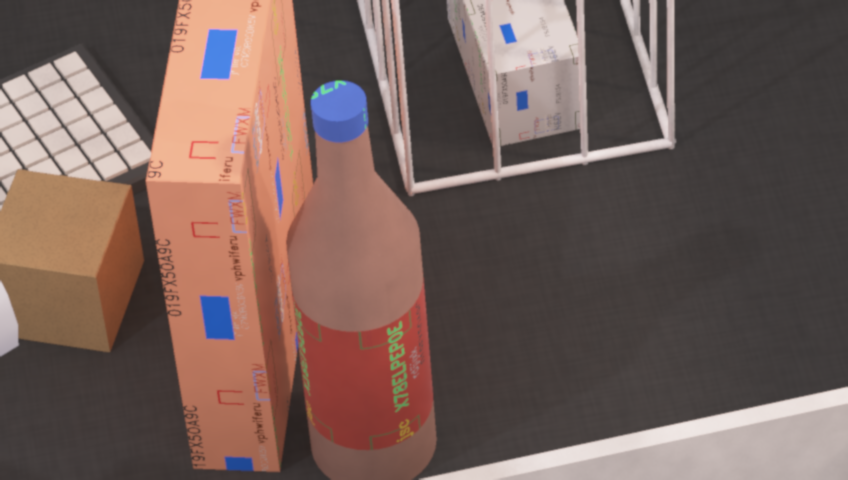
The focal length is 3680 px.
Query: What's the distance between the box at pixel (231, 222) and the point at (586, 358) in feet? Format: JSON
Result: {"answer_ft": 1.0}
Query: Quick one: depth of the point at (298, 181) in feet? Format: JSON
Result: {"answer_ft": 7.4}
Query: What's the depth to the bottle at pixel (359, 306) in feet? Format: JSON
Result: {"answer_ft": 6.8}
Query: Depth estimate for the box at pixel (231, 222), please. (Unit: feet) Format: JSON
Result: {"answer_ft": 6.7}
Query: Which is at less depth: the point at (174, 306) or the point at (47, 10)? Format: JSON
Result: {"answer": "point at (174, 306)"}
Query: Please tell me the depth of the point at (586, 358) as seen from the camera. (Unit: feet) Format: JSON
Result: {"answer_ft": 7.4}
